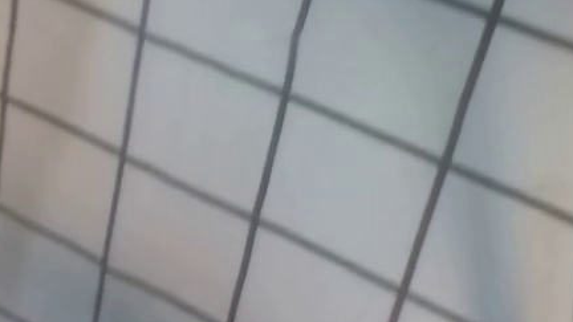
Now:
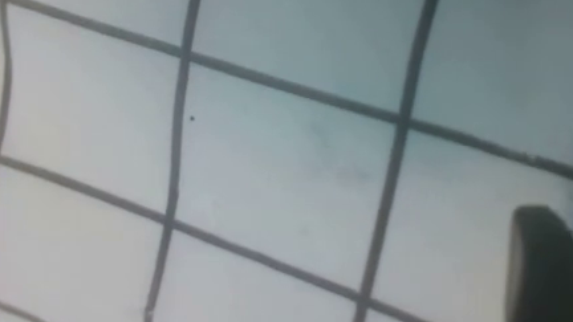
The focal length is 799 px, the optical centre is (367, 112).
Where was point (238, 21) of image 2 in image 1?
out of view
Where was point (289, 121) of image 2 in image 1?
out of view
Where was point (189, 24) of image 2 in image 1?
out of view
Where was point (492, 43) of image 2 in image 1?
out of view
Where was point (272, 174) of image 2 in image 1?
out of view
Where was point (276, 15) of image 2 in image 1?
out of view
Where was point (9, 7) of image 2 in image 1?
out of view
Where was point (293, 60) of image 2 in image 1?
out of view
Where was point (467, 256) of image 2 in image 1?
out of view
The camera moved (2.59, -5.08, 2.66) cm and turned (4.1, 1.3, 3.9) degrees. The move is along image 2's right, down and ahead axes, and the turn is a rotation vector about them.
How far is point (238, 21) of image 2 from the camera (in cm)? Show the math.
In image 1: out of view, so can't triangulate
Depth by eye: about 16.3 cm
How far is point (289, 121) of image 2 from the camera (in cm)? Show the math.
In image 1: out of view, so can't triangulate
Depth by eye: about 16.4 cm
